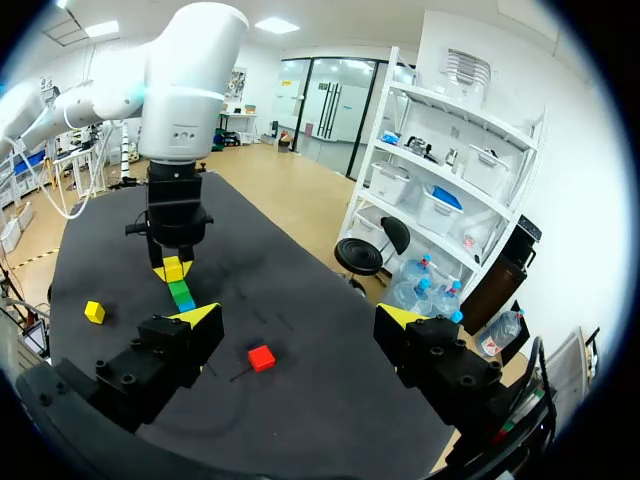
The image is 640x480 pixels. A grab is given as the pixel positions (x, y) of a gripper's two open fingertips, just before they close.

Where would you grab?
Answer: [[245, 367], [275, 355]]

